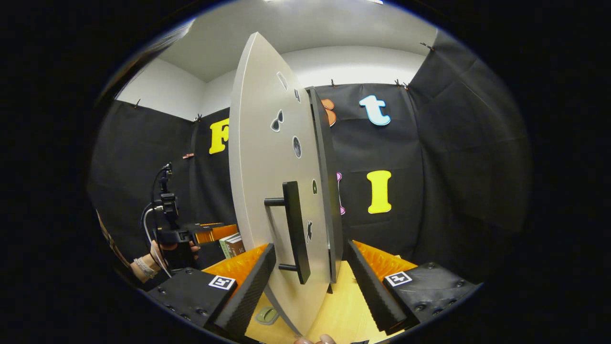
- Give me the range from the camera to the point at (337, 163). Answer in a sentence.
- In this image, the depth of the point at (337, 163) is roughly 36.6 inches.
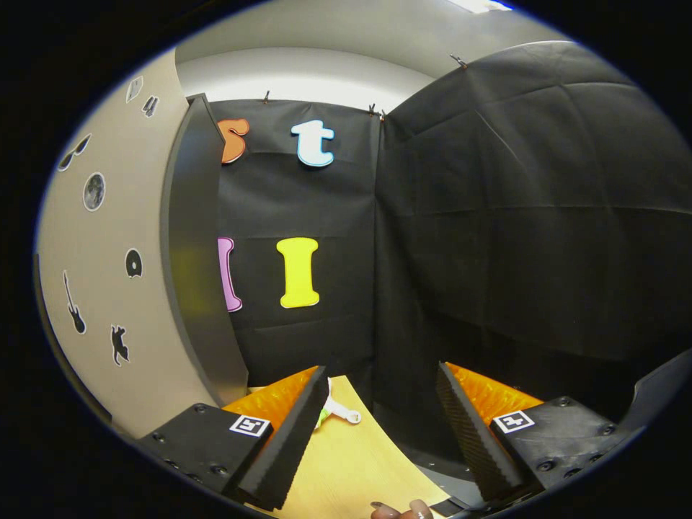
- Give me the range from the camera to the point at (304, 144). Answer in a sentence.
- In this image, the depth of the point at (304, 144) is roughly 34.1 inches.
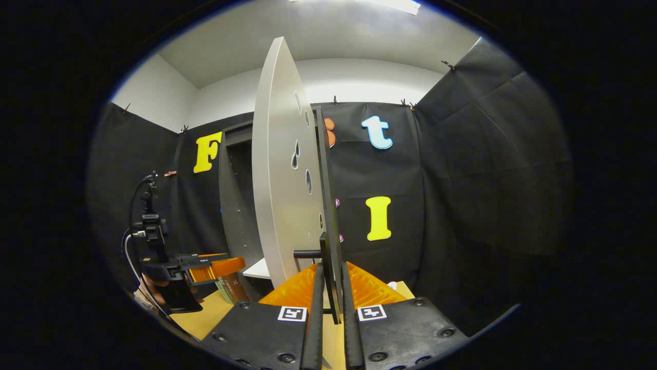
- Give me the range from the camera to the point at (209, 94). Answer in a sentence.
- In this image, the depth of the point at (209, 94) is roughly 44.6 inches.
